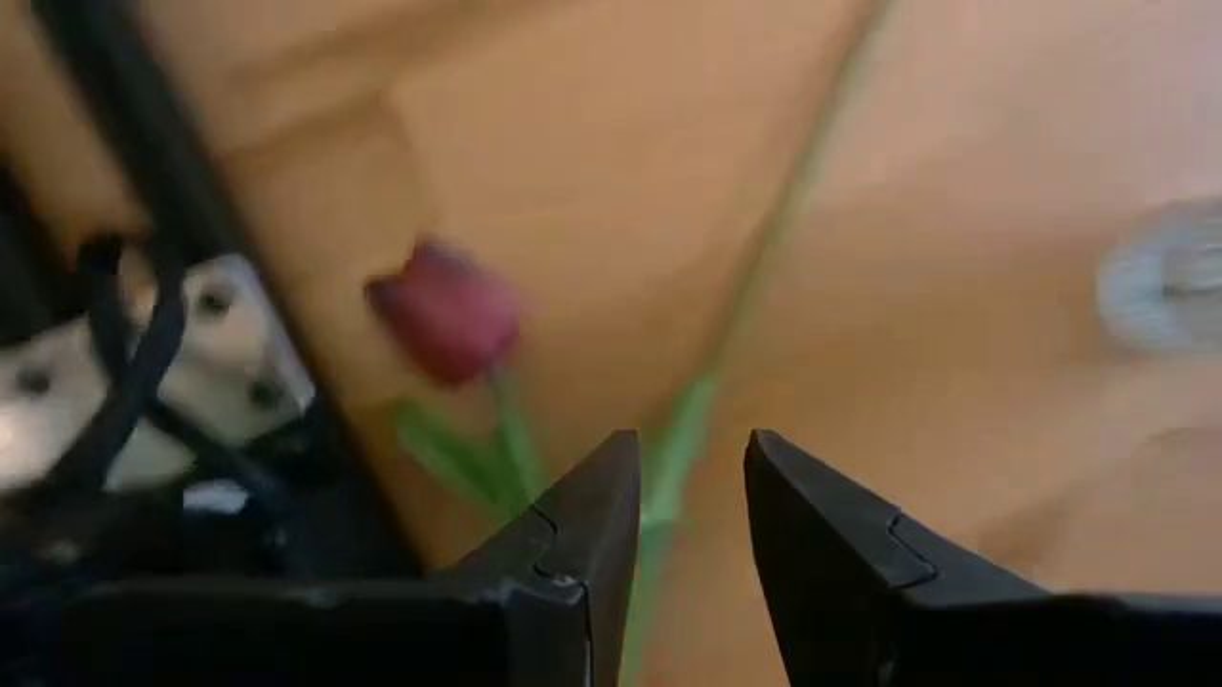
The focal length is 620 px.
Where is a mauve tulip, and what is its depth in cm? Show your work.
Pixel: (443, 304)
Opposite edges: (408, 260), (496, 366)
Span in pixels = √((496 - 408)² + (366 - 260)²) = 138 px
Actual span ≈ 4.4 cm
Depth = focal length · actual span / span in pixels = 620 · 4.4 / 138 = 19.8 cm
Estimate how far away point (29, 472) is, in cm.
16.6
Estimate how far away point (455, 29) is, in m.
0.196
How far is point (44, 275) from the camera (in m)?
0.175
